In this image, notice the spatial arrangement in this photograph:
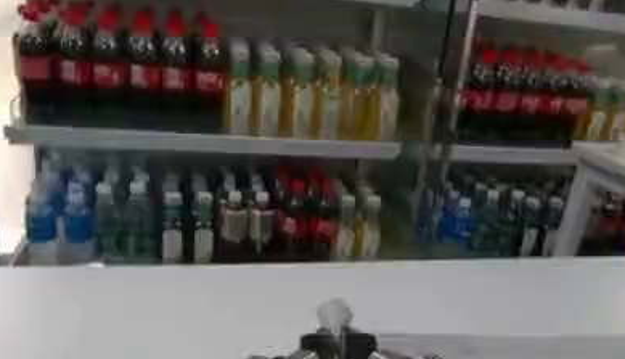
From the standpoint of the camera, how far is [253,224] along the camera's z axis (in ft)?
4.206

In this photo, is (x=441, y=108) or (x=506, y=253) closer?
(x=441, y=108)

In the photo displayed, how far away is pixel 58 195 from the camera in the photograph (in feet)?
3.999

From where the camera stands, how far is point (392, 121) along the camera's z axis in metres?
1.317

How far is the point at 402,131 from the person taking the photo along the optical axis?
4.384 feet

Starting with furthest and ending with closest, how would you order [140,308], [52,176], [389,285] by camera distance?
[52,176] → [389,285] → [140,308]

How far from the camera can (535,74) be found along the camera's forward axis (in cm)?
140.2

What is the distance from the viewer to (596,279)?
1.822 feet

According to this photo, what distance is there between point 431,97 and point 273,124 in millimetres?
364

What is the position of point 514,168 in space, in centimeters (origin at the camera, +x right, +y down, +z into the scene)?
(63.6, -3.4, 167.9)

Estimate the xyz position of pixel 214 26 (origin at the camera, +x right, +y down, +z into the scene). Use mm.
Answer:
(-225, -348, 1232)

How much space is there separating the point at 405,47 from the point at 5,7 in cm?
103.0

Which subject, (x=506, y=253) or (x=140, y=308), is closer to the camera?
(x=140, y=308)

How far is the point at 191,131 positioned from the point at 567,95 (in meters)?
0.992

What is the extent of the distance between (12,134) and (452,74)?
3.102 feet

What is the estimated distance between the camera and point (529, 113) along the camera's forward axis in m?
1.415

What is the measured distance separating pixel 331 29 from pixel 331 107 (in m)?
0.408

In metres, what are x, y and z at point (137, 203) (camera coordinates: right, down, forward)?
(-0.397, 0.055, 1.192)

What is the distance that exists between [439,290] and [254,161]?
1.018 meters

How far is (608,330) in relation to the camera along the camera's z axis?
45.8cm

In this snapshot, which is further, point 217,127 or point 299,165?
point 299,165

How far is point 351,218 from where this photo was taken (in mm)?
1348

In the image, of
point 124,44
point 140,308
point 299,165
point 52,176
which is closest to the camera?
point 140,308
